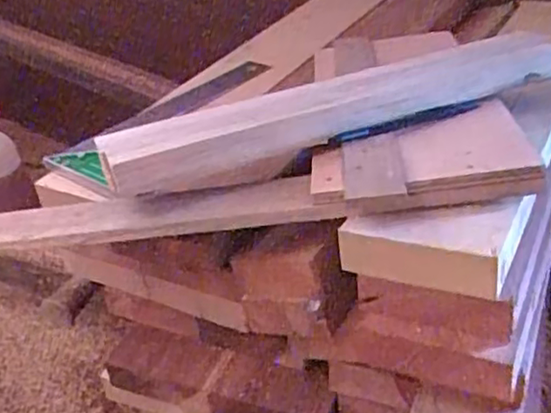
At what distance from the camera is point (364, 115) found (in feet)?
1.78

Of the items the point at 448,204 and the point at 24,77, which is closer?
the point at 448,204

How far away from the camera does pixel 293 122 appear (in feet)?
1.73

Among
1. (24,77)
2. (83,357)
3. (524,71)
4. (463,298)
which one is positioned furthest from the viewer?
(24,77)

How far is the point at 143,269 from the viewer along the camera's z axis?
0.60 metres

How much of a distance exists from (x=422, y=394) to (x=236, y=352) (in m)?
0.18

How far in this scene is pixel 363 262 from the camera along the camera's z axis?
1.547ft

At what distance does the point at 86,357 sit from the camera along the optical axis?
1.01 meters

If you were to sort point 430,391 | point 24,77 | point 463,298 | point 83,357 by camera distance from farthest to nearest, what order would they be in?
point 24,77
point 83,357
point 430,391
point 463,298

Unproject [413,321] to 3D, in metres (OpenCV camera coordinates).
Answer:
(0.099, 0.082, 0.474)

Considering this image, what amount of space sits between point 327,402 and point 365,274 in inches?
5.45

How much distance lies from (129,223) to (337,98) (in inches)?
7.70

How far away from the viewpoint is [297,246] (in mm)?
504

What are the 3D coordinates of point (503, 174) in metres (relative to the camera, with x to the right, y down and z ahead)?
(0.163, -0.023, 0.473)

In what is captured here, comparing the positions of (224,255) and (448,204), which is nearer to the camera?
(448,204)

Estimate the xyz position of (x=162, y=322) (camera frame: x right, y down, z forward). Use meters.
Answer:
(-0.110, 0.113, 0.650)

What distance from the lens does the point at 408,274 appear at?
45.9 cm

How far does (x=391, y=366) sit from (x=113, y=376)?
28.0 centimetres

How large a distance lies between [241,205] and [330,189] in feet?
0.23

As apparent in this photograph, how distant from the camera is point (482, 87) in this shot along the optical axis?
0.58 metres

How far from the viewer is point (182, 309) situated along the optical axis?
0.62 m

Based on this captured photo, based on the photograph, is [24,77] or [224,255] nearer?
[224,255]

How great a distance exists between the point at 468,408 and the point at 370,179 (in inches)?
7.22
